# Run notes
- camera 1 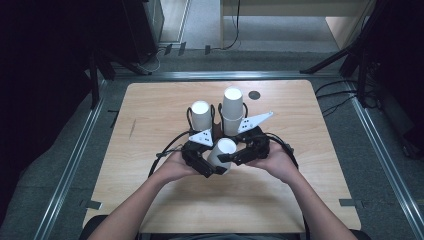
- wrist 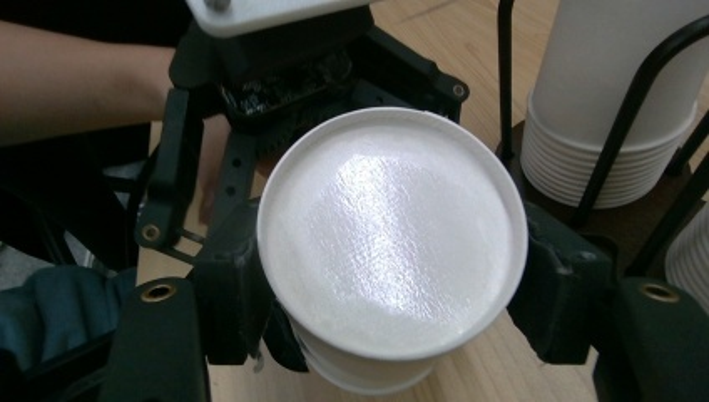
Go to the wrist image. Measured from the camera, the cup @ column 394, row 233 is 78 millimeters away.
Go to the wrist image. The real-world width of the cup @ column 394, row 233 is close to 55 millimeters.
